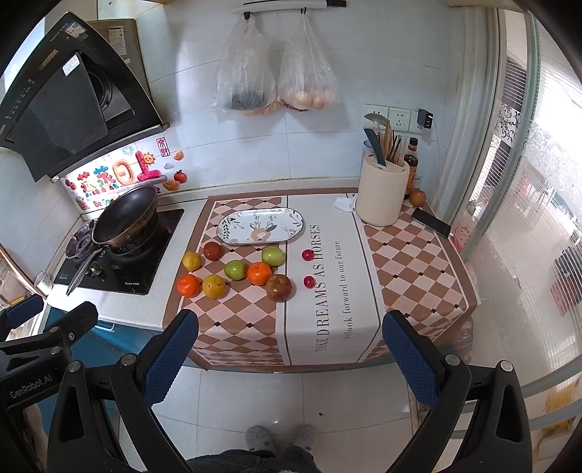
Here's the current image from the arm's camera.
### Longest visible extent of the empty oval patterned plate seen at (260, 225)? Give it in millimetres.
287 mm

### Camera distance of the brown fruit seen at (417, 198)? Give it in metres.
0.739 m

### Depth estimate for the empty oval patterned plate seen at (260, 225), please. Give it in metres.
0.734 m

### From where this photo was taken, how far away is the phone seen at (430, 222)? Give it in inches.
27.3 in

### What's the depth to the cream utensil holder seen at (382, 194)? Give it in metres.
0.618 m

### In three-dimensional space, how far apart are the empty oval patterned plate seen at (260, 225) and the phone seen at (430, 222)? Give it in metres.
0.604 m

